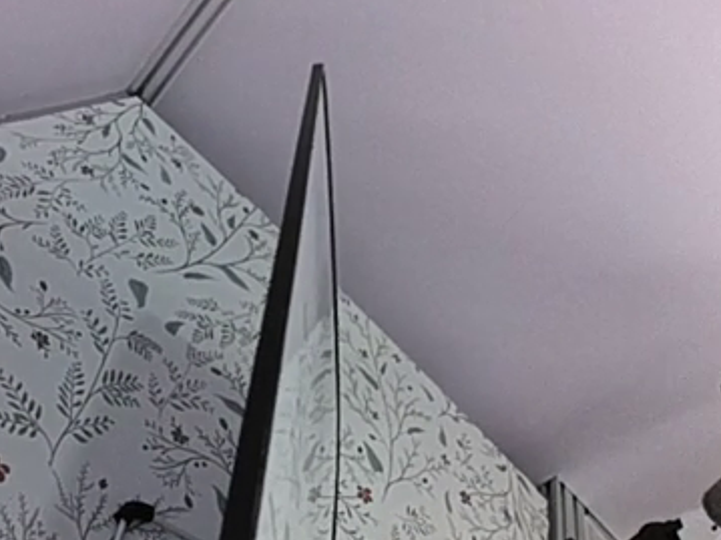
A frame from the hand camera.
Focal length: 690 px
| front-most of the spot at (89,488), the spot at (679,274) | The spot at (89,488) |
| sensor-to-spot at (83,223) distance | 52.0 centimetres |
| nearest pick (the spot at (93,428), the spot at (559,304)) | The spot at (93,428) |
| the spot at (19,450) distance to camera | 33.7 centimetres |
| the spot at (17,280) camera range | 42.5 centimetres |
